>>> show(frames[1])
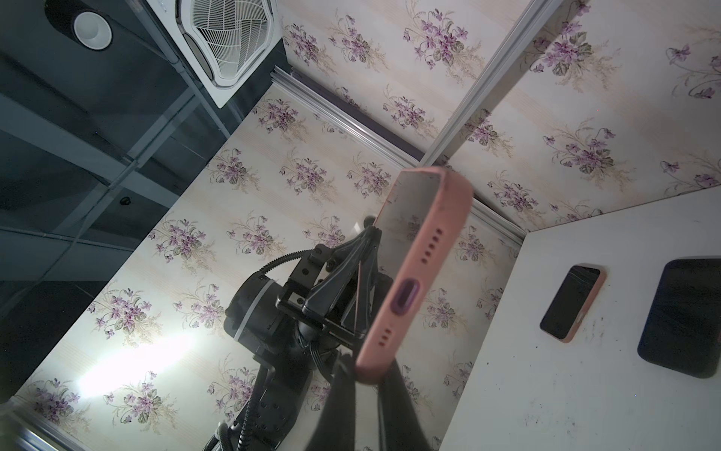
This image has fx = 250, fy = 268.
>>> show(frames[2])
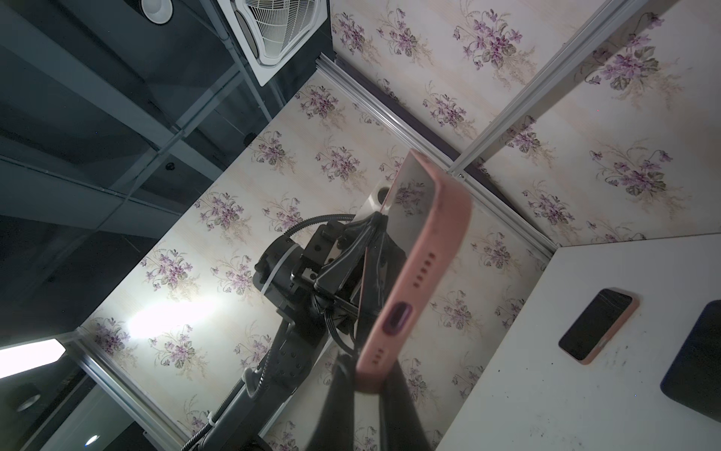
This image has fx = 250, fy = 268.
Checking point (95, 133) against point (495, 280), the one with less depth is point (495, 280).
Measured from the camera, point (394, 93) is 83.5 centimetres away.
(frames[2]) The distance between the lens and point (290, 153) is 81.5 centimetres.
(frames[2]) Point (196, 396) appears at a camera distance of 68.4 centimetres.
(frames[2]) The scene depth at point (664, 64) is 36.4 centimetres.
